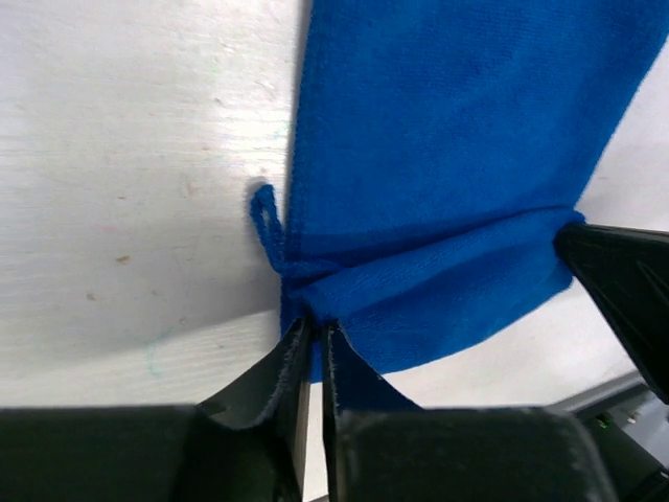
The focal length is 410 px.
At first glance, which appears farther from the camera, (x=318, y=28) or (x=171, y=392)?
(x=171, y=392)

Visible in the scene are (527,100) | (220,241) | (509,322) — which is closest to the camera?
(220,241)

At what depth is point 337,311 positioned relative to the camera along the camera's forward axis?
0.484 feet

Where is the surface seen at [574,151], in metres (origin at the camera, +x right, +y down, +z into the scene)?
(0.104, -0.046, 0.180)

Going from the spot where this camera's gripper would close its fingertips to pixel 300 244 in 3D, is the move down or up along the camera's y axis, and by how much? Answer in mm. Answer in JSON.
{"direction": "up", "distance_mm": 28}

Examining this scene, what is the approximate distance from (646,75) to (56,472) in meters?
0.229

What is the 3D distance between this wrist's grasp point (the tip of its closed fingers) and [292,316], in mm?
14

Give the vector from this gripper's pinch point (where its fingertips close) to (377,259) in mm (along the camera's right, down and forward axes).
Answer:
(23, -22, 13)

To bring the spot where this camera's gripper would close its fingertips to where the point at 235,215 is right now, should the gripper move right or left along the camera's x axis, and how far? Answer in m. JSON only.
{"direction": "left", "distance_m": 0.026}

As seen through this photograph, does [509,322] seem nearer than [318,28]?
No

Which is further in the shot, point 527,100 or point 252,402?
point 527,100

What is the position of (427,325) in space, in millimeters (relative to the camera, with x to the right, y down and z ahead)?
(38, 32, 182)

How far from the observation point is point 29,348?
4.88 inches

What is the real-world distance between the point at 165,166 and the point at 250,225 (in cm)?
3.3

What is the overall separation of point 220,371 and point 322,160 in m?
0.094

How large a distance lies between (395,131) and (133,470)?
126mm

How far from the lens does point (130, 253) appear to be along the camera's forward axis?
123mm

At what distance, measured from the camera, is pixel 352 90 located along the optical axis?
0.407ft

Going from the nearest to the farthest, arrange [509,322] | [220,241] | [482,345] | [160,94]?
[160,94]
[220,241]
[509,322]
[482,345]

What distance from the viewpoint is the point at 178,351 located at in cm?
14.9

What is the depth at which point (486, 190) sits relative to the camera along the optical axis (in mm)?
170

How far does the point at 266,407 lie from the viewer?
0.072 meters

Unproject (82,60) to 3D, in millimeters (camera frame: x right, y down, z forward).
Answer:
(-61, -45, 94)

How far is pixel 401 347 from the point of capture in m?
0.182

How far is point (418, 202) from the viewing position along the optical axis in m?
0.157

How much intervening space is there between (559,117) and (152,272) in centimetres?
16.7

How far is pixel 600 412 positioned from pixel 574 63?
37.3cm
